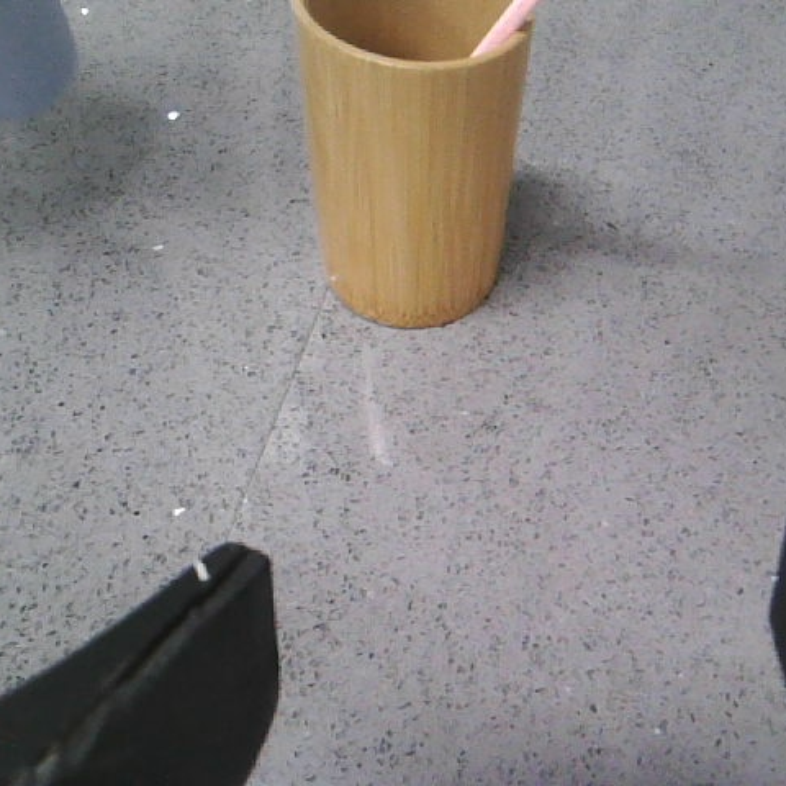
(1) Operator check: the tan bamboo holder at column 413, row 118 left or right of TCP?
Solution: Going by the photo, left.
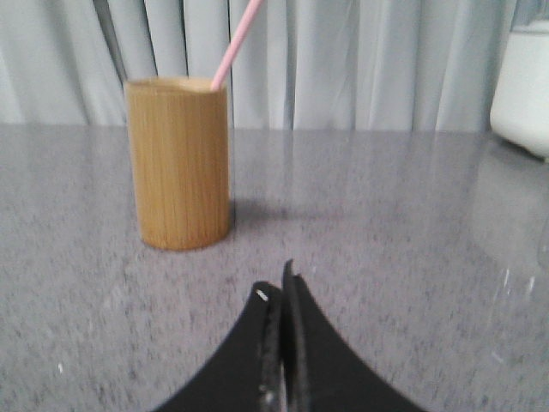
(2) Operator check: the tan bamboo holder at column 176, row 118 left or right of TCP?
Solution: Going by the photo, left.
